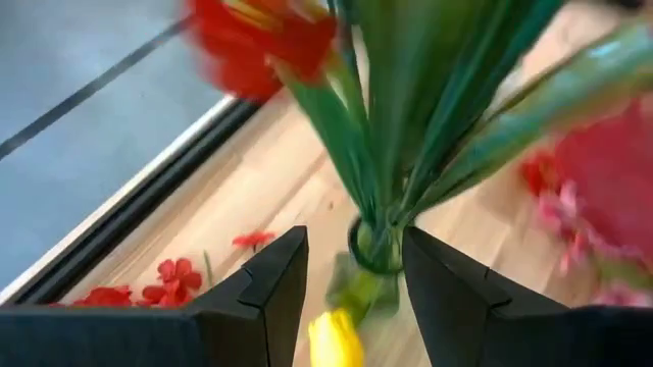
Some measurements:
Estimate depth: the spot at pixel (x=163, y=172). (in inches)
12.3 in
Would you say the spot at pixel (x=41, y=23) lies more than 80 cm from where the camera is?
yep
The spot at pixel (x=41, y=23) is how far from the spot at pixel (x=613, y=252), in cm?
256.5 cm
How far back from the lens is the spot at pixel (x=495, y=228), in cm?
29.8 cm
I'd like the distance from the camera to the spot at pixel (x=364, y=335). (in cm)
25.8 cm
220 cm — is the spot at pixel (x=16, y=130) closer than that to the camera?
yep
